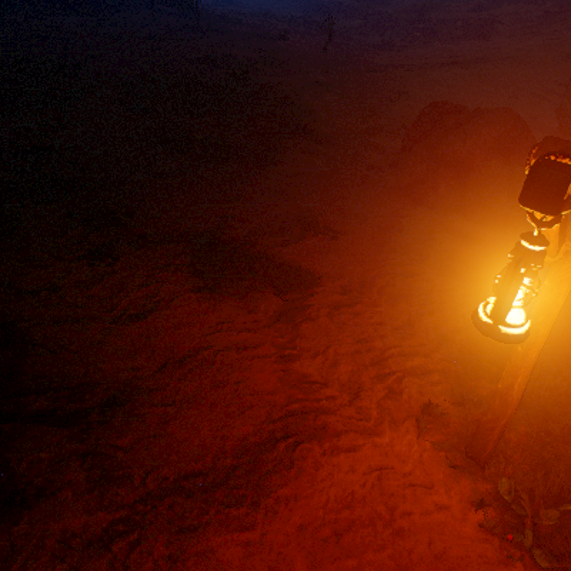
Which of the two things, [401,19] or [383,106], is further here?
[401,19]

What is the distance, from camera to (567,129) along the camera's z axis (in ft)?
34.0

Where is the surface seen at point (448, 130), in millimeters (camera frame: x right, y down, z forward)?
(3284, -3110, 8707)

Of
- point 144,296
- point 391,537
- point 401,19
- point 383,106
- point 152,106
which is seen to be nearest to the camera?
point 391,537

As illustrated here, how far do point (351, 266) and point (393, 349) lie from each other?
1742 mm

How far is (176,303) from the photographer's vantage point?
18.5 feet

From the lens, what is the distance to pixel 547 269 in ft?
22.1

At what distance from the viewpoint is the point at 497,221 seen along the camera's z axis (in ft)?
26.1

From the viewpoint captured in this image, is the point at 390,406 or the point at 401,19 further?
the point at 401,19

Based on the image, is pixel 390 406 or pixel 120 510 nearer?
pixel 120 510

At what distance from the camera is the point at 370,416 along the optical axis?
172 inches

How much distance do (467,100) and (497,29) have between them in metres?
13.0

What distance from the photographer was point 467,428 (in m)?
4.29

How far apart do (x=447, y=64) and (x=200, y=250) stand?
19.0 metres

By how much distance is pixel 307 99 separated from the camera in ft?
48.6

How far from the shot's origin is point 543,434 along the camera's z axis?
4.21 m

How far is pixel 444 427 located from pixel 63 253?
5243 millimetres

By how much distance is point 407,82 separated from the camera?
58.9 feet

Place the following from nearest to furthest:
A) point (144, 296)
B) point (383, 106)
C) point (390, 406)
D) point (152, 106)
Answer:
point (390, 406), point (144, 296), point (152, 106), point (383, 106)

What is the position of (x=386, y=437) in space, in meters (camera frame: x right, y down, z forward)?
(0.94, 1.39, 4.17)

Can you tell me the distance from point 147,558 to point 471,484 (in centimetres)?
258

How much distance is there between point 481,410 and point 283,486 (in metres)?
2.08

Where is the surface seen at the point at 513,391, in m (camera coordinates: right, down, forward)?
(1.78, 0.82, 3.40)
